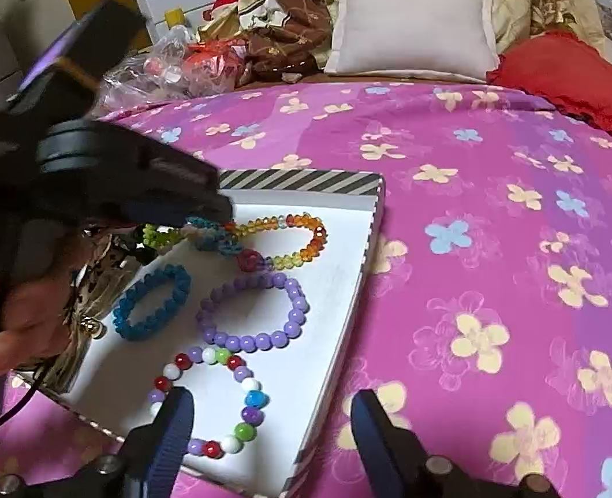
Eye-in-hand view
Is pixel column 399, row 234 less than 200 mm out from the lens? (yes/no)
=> No
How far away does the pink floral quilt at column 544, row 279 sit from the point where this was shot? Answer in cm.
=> About 20.5 cm
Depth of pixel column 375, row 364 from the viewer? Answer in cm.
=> About 18.1 cm
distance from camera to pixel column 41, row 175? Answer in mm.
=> About 91 mm
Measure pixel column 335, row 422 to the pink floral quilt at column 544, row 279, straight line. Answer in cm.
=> About 17.2 cm
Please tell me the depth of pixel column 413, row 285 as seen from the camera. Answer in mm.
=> About 219 mm
